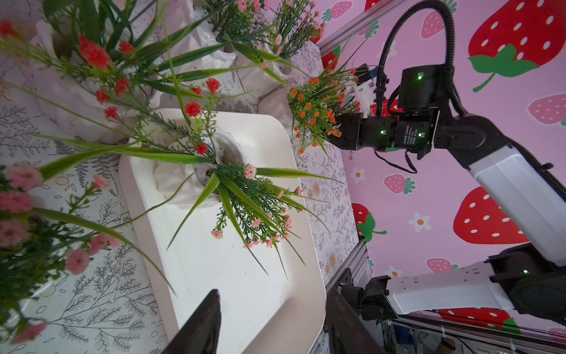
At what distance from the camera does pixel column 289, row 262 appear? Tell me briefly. Close to 40.2 cm.
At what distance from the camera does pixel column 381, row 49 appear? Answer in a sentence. The camera is 65.8 cm from pixel column 381, row 49.
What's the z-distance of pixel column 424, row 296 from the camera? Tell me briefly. 42.4 cm.
